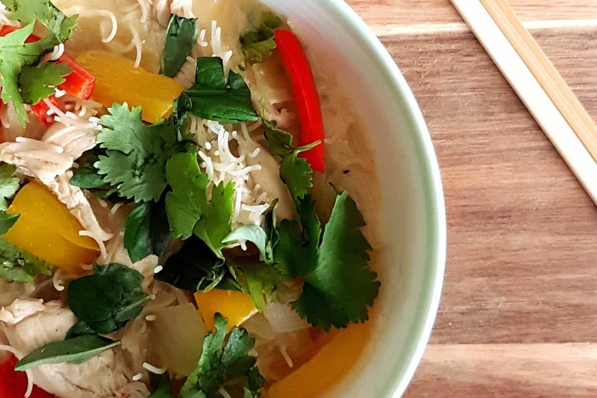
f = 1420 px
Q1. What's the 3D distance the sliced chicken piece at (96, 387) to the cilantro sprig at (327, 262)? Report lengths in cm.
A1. 7.0

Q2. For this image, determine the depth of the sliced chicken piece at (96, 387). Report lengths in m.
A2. 0.378

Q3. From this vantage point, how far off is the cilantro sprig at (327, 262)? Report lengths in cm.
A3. 37.4

